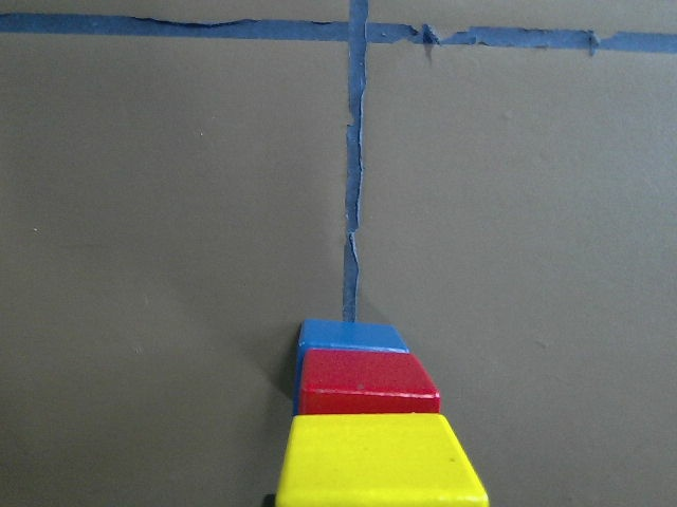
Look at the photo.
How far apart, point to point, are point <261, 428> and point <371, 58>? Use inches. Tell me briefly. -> Best guess: 8.2 inches.
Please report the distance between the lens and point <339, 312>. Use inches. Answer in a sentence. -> I'd say 10.6 inches.
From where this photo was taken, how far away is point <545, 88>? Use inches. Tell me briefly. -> Depth: 10.3 inches.
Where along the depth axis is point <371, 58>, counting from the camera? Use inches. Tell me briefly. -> Looks like 10.2 inches.
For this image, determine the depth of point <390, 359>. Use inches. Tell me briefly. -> 8.2 inches or so.
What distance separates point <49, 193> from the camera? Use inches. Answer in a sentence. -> I'd say 10.2 inches.
